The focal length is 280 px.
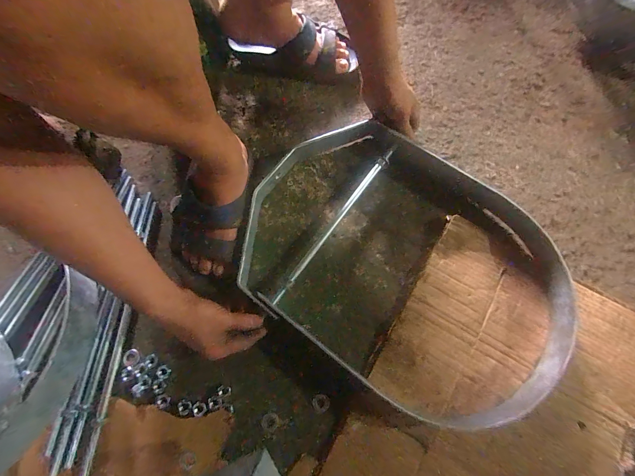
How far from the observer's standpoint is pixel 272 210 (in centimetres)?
51.4

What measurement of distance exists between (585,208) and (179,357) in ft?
2.453

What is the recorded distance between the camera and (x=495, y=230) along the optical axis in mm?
490

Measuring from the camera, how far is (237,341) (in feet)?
1.330

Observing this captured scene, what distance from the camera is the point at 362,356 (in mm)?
443

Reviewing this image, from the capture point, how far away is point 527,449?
16.46 inches

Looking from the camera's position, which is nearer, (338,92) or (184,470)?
(184,470)

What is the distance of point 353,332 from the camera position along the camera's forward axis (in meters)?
0.457

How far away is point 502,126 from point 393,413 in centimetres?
56.2

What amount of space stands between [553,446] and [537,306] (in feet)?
0.662

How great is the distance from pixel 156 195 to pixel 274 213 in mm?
221

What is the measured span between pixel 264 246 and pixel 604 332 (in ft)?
1.888

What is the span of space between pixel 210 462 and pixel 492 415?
413 mm

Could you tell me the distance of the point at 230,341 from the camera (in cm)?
40.2

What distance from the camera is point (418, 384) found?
42.2cm

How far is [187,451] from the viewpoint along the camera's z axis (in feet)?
1.380

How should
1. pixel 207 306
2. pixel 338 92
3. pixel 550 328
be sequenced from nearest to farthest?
1. pixel 207 306
2. pixel 550 328
3. pixel 338 92

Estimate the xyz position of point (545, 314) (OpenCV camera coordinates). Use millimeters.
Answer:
(359, 120, 446)

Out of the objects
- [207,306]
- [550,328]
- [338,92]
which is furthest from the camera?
[338,92]

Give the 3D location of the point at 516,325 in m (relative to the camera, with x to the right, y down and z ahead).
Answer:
(0.317, 0.140, 0.450)

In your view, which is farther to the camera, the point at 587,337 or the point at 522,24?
the point at 522,24

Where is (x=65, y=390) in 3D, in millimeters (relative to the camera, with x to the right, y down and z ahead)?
(-313, 189, 351)
